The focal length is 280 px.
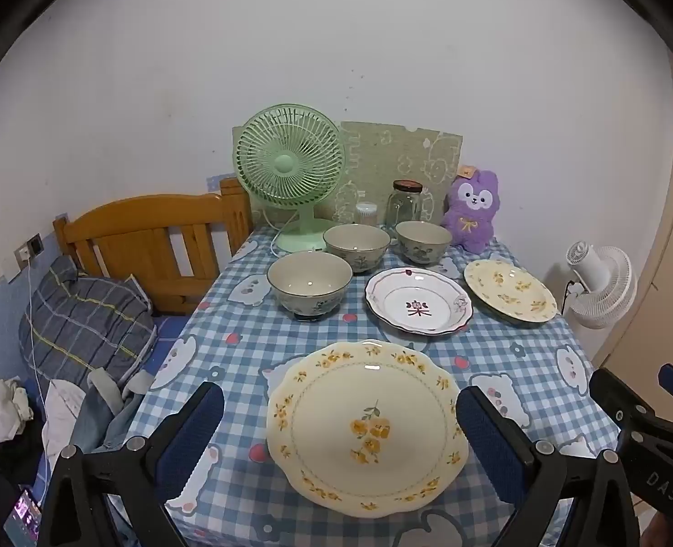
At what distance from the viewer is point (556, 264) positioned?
0.77 metres

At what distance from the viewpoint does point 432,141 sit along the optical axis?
63.6 cm

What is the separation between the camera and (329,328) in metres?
0.41

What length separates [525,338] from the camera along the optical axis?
1.262 feet

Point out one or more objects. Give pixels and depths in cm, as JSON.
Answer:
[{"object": "table", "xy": [226, 350], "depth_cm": 36.9}, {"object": "large yellow-flowered plate", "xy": [367, 427], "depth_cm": 26.8}]

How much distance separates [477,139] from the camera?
2.016ft

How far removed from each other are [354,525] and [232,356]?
26.9 cm

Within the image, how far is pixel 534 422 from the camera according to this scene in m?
0.25

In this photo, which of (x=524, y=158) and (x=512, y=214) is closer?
(x=524, y=158)

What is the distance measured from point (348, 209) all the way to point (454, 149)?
0.34m

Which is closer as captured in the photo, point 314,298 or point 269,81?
point 314,298

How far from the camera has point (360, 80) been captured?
0.57 m

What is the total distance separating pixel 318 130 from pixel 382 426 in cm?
46.6

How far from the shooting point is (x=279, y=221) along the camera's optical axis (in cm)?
77.6

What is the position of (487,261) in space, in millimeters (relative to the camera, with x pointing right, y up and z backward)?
(326, 34, -544)

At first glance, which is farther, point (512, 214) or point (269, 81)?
point (512, 214)

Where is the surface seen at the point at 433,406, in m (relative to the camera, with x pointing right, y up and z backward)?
(0.111, -0.149, -0.278)

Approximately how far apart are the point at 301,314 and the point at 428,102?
595mm
